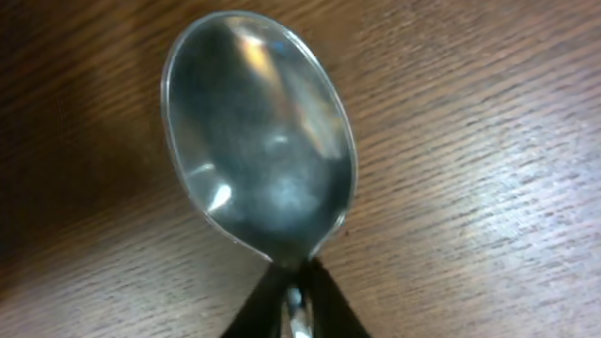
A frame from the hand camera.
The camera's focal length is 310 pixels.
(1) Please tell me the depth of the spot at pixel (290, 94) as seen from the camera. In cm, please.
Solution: roughly 7.9 centimetres
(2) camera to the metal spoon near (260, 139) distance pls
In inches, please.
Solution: roughly 3.3 inches
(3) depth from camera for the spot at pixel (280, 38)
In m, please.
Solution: roughly 0.074 metres
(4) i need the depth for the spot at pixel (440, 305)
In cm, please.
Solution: roughly 10.0 centimetres
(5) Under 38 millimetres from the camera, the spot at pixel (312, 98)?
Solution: no
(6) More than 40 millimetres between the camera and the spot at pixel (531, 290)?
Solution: yes
